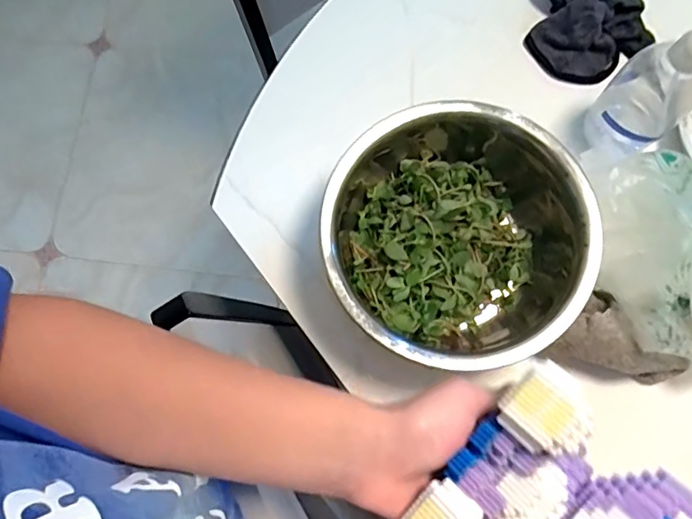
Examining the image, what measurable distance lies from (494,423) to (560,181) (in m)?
0.289

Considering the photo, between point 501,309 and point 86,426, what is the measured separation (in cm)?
41.4

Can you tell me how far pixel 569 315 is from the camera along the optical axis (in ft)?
1.566

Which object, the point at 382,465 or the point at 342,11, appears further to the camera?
the point at 342,11

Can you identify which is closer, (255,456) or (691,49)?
(255,456)

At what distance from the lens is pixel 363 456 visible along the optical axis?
0.988 ft

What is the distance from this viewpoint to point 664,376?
1.762 feet

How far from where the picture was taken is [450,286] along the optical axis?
55.4 centimetres

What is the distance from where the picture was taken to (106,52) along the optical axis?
59.57 inches

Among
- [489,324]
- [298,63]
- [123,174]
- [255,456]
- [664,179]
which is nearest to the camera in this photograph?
[255,456]

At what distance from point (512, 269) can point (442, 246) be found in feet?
0.278

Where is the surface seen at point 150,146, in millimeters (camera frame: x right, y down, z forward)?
(-529, -306, 1464)

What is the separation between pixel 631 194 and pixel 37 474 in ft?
1.639

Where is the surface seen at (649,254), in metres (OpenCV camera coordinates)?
(0.271, -0.004, 0.483)

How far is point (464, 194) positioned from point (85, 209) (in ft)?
4.169

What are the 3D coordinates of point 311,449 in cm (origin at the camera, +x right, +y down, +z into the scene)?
(-1.9, 10.5, 30.0)

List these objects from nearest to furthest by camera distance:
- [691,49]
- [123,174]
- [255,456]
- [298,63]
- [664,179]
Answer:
[255,456] → [691,49] → [664,179] → [298,63] → [123,174]

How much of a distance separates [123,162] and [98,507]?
134.5 centimetres

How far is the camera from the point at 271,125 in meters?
0.653

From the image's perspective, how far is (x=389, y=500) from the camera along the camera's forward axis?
1.023ft

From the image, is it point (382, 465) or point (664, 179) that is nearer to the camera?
point (382, 465)

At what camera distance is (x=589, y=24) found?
613 millimetres

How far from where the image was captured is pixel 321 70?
634 mm
